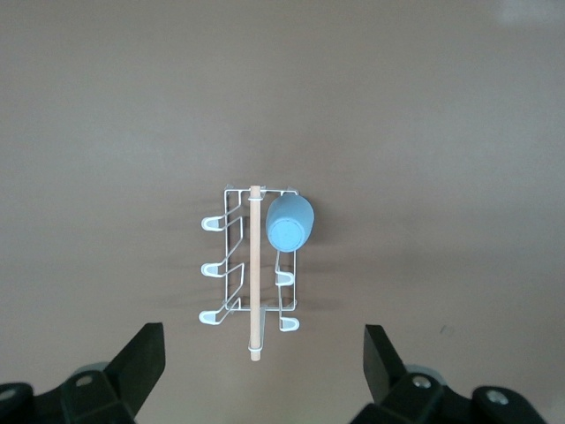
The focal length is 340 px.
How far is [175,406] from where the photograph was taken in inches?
26.95

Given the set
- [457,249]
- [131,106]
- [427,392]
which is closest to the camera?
[427,392]

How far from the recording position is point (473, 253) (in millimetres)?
657

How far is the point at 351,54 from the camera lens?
0.608 m

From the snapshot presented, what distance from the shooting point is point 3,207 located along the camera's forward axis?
0.630 metres

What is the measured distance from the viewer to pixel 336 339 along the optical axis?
2.209 feet

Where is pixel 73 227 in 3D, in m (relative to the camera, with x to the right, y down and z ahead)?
(-0.397, 0.022, 0.638)

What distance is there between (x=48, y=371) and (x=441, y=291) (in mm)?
788

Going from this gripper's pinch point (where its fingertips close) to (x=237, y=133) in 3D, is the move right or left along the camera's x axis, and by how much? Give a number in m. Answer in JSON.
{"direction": "left", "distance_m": 0.077}

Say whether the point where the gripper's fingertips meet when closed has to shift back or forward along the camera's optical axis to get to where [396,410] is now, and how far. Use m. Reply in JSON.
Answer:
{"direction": "back", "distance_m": 0.077}

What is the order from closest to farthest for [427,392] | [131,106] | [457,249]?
[427,392]
[131,106]
[457,249]

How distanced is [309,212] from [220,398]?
0.435m

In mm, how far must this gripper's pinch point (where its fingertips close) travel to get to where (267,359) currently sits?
559

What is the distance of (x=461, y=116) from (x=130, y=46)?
610mm

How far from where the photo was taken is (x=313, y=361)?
0.678 meters

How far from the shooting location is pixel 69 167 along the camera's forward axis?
62.4cm

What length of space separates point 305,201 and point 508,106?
42.3 centimetres

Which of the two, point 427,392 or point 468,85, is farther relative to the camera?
point 468,85

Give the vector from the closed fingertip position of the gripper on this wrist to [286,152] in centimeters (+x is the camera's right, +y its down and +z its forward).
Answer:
(1.3, -17.8, 46.4)

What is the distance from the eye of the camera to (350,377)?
68.4 cm

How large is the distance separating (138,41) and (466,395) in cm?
92.5

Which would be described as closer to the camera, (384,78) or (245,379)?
(384,78)

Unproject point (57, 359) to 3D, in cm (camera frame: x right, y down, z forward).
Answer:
(-44.8, 28.2, 66.7)

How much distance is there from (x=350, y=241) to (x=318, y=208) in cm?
9.0

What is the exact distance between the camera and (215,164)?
62.9cm

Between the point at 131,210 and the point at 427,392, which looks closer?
the point at 427,392

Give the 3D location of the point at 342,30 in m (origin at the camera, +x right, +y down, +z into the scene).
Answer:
(0.102, -0.329, 0.603)
